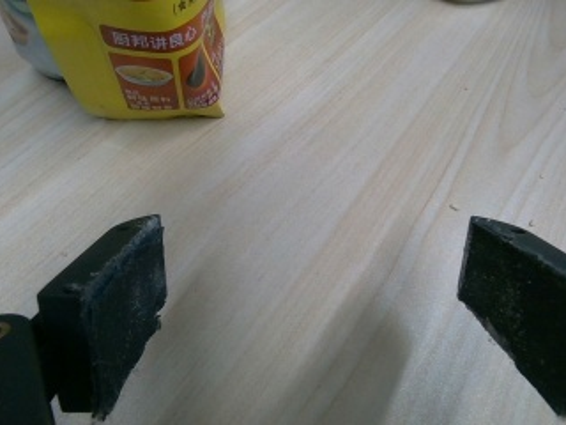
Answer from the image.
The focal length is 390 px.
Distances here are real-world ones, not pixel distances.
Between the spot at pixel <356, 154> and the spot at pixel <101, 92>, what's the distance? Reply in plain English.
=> Around 9 centimetres.
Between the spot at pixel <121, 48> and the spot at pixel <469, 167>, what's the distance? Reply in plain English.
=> Around 13 centimetres.
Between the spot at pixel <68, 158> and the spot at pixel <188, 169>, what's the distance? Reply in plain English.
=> Around 4 centimetres.
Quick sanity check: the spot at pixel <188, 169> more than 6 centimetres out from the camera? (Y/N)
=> Y
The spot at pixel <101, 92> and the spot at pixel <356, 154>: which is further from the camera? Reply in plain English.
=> The spot at pixel <356, 154>, I'd say.
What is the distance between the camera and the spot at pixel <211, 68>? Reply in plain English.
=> It's roughly 12 centimetres from the lens.
